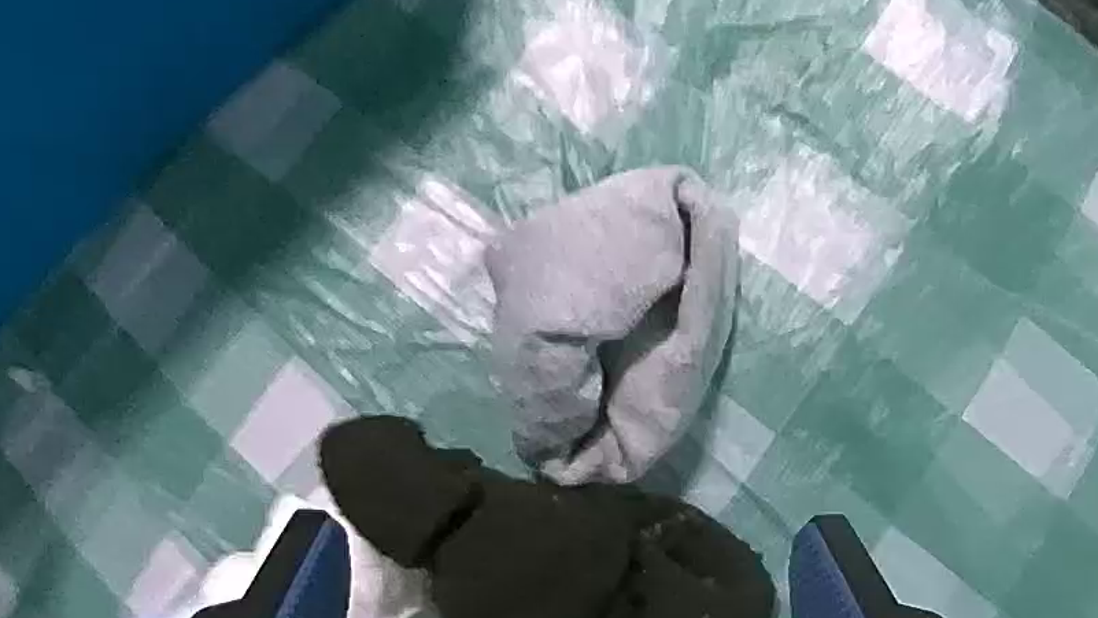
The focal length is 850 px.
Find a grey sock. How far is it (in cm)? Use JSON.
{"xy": [614, 322], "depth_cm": 14.9}
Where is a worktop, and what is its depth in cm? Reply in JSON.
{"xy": [1080, 528], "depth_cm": 17.5}
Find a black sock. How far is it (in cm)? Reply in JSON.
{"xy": [588, 596], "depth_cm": 15.1}
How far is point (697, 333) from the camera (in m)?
0.16
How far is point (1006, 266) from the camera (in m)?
0.19
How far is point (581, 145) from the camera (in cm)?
20.7
